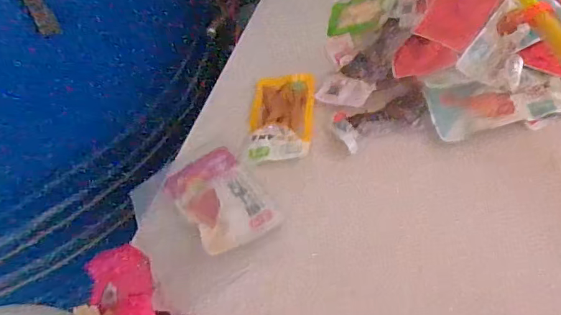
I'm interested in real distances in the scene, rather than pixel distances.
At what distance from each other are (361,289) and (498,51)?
317 mm

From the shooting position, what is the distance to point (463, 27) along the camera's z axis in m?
0.537

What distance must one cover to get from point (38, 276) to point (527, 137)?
0.766m

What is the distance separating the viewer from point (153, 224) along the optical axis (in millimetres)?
513

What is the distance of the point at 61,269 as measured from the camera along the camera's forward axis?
863mm

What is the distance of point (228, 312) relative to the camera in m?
0.443

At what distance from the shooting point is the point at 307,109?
1.849 feet

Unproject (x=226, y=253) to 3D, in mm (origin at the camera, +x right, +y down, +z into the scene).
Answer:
(-50, 93, 474)

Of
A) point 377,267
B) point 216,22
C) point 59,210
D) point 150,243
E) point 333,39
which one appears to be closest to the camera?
point 377,267

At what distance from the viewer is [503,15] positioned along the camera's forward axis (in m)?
0.515

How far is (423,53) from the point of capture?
1.777 ft

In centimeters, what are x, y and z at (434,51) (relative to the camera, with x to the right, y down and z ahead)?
(19.0, -13.0, 53.7)

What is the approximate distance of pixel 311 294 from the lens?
440 mm

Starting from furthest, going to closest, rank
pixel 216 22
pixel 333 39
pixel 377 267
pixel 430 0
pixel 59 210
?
pixel 216 22, pixel 59 210, pixel 333 39, pixel 430 0, pixel 377 267

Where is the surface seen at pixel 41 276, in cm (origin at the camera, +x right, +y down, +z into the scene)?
(-37.6, 18.8, 82.4)

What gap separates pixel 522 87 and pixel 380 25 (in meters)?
0.207

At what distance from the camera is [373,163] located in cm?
50.5

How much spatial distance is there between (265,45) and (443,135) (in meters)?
0.333

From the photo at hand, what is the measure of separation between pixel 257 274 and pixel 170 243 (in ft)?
0.323

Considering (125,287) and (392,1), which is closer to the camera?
(125,287)

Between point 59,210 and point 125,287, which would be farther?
point 59,210

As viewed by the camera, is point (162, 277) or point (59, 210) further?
point (59, 210)

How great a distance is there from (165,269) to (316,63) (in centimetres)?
39.6
